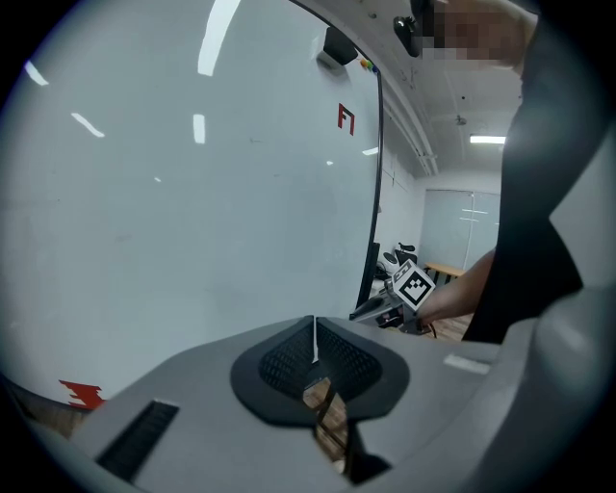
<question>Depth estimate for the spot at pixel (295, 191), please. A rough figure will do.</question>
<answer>The camera is 0.20 m from the spot at pixel (295, 191).</answer>
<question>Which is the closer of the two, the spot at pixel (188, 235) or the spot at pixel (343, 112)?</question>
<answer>The spot at pixel (188, 235), I think.</answer>
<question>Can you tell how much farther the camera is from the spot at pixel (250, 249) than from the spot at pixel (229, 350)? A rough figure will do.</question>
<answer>Looks like 0.12 m.</answer>
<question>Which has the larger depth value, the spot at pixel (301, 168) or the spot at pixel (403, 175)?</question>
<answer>The spot at pixel (403, 175).</answer>
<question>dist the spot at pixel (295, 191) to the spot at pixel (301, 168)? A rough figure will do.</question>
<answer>Roughly 0.04 m.</answer>
